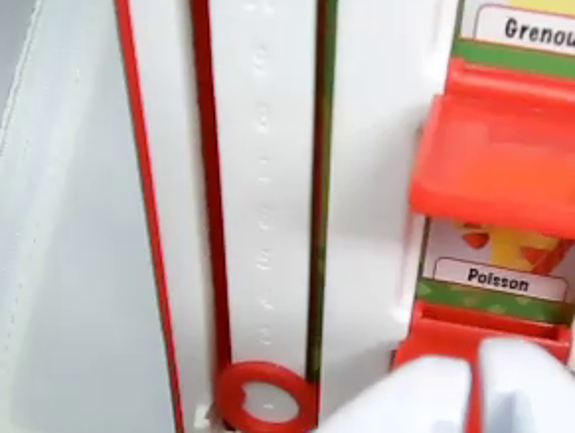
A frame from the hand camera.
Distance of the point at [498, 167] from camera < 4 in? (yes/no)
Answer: Yes.
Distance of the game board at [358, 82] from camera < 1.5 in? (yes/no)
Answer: No.
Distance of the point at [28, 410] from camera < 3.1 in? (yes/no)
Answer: No.
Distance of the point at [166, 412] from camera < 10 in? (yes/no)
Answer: Yes.
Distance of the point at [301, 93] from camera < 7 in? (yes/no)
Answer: Yes.
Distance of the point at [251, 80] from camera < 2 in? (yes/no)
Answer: No.
